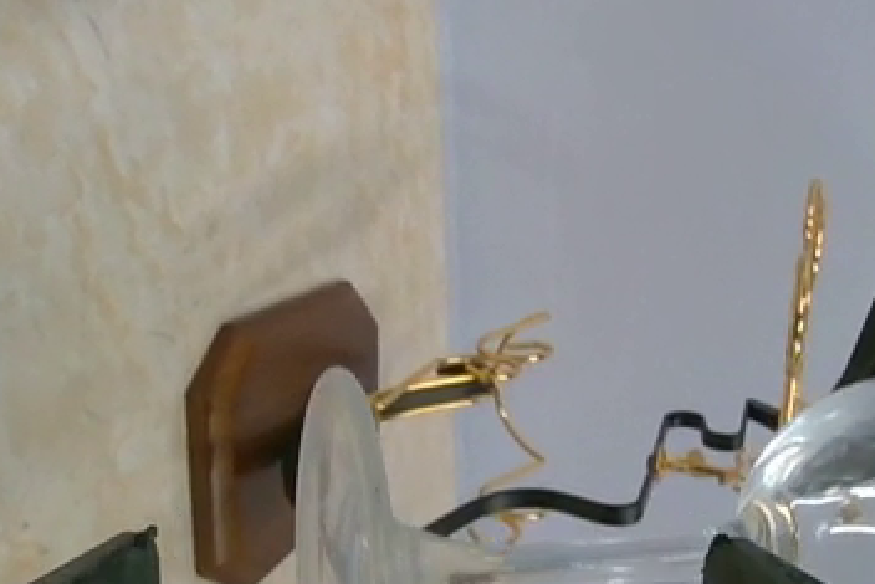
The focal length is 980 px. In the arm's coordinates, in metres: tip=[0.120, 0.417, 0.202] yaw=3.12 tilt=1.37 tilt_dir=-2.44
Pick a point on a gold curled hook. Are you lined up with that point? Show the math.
Gold curled hook: at (451, 383)
Going straight down, the gripper lands: left of the image
Offset right in the image: about 0.417 m
Offset up in the image: about -0.038 m
Image right, in the arm's axes = (cos(yaw), sin(yaw)) = (cos(3.12), sin(3.12)) = (-1.000, 0.022)
Image up, in the arm's axes = (-sin(yaw), cos(yaw)) = (-0.022, -1.000)
Move = offset right * image right + offset up * image up = 0.417 * (-1.000, 0.022) + (-0.038) * (-0.022, -1.000) = (-0.416, 0.047) m
Goal = tip + move = (0.120, 0.417) + (-0.416, 0.047) = (-0.296, 0.464) m
Distance to move = sqrt((-0.416)^2 + 0.047^2) = 0.419 m
Lined up (within 0.02 m)? 0.419 >= 0.02, so no
